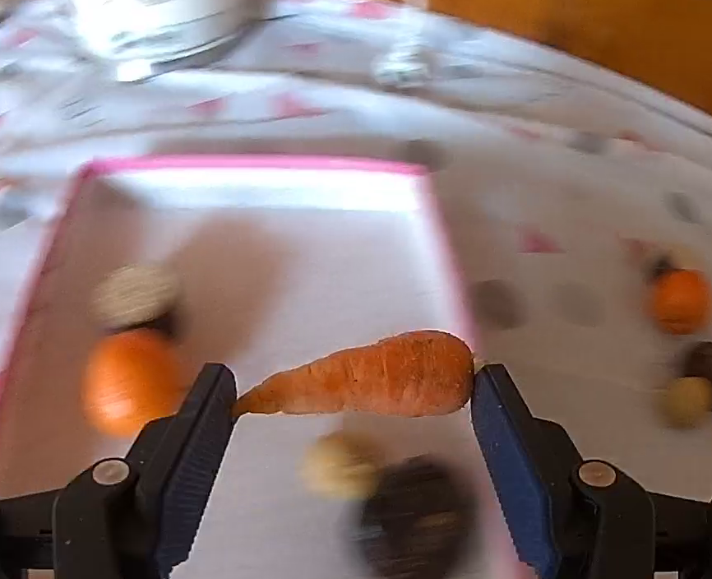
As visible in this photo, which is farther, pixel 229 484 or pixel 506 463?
pixel 229 484

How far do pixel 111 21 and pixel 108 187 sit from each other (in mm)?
169

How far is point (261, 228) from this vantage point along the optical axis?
262 millimetres

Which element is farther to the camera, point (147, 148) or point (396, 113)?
point (396, 113)

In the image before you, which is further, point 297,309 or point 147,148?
point 147,148

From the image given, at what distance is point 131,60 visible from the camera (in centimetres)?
34.1

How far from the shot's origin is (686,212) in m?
0.34

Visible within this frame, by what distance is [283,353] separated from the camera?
0.723 ft

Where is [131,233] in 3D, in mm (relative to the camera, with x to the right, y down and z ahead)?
(-119, -28, 249)

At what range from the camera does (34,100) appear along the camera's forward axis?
1.033 ft

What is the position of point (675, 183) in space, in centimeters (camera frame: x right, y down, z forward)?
(26.2, -8.0, 34.7)

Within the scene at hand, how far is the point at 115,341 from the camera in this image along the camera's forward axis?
0.17 meters

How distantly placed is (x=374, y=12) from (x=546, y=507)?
1.459 ft

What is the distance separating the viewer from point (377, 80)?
1.226 ft

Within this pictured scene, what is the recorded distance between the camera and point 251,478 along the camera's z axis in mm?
184

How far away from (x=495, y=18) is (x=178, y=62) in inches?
11.52

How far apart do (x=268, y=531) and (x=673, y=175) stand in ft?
1.25
